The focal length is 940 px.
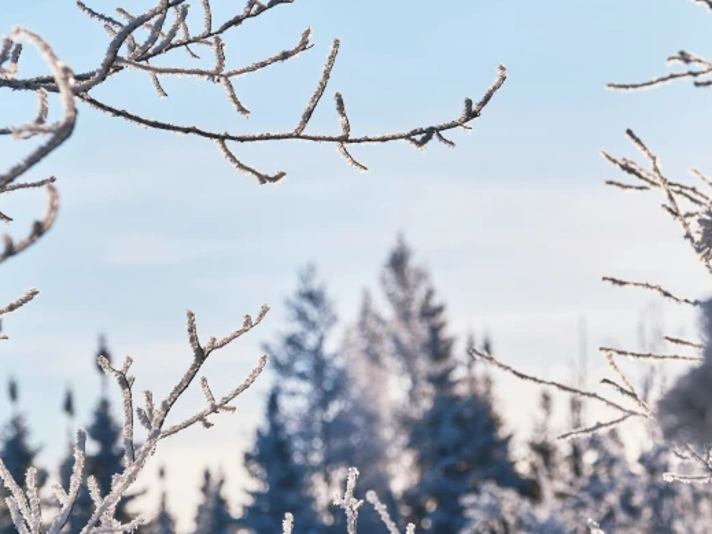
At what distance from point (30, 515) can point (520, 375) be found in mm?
1545

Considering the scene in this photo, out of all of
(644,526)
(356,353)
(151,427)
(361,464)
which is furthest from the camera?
(356,353)

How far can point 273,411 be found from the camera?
78.1 feet

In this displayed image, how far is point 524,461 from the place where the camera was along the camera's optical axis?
73.5 ft

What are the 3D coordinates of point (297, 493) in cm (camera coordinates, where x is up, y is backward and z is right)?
(-530, -2197, -138)

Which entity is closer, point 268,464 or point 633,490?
point 633,490

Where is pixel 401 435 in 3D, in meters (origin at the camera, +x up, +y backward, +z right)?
(-6.41, -35.53, 1.72)

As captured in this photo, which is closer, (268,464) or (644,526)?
(644,526)

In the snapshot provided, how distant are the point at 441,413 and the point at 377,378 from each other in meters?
19.8

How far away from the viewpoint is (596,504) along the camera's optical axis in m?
13.5

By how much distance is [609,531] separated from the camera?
44.4 ft

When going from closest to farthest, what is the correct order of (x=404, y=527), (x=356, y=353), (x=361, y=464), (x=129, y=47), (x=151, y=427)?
(x=151, y=427), (x=129, y=47), (x=404, y=527), (x=361, y=464), (x=356, y=353)

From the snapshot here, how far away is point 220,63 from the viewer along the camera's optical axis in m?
2.90

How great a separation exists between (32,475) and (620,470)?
39.4ft

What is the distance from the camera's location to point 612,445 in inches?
540

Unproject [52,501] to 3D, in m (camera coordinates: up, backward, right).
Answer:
(-7.43, -30.08, -9.58)

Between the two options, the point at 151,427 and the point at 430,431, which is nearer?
the point at 151,427

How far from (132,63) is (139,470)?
3.54 ft

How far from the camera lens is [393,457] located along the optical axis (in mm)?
36109

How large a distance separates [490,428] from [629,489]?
9.02 meters

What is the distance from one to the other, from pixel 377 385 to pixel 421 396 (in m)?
6.57

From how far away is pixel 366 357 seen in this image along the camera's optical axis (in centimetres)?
4263

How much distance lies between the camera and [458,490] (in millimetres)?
20760
